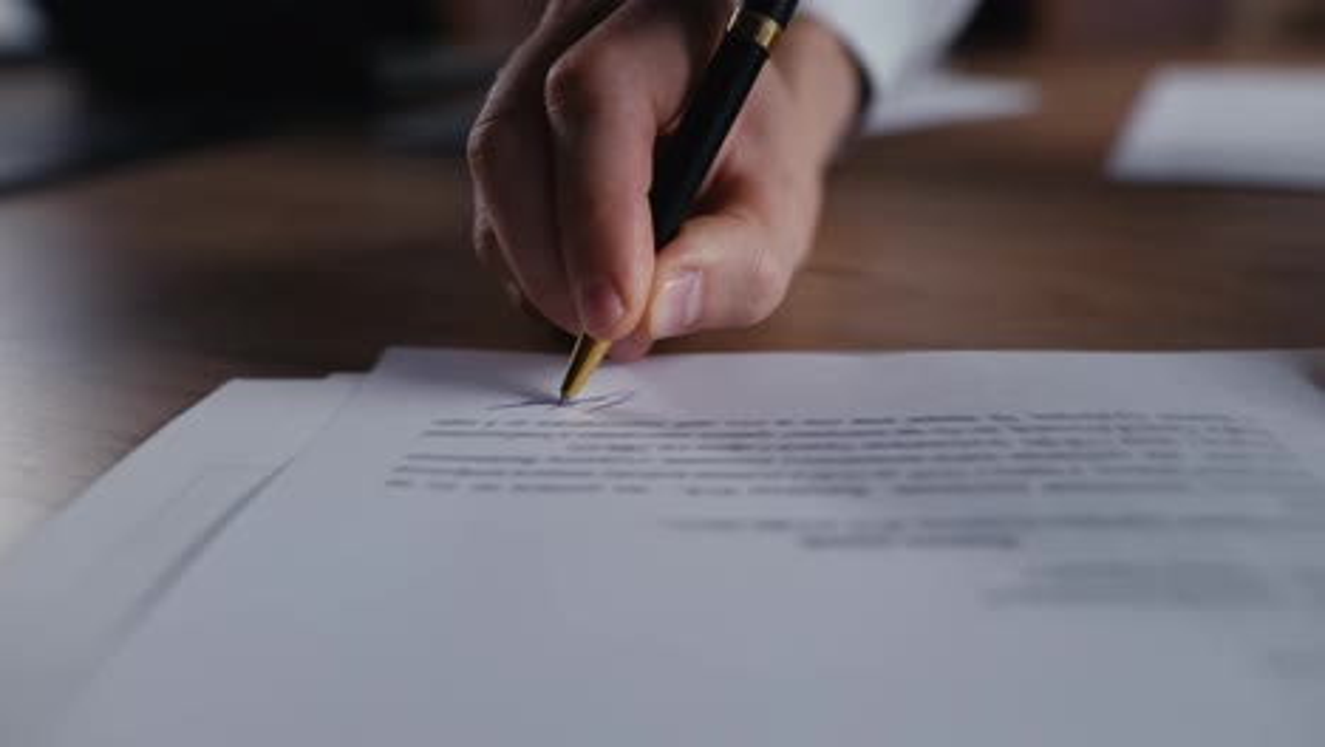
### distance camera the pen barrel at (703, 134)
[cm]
Around 39.4 cm

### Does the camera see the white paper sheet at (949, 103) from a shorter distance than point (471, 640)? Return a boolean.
False

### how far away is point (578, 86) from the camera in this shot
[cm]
Around 38.9 cm

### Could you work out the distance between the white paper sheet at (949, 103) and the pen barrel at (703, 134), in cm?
Around 33.1 cm

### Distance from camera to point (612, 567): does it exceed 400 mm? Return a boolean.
False

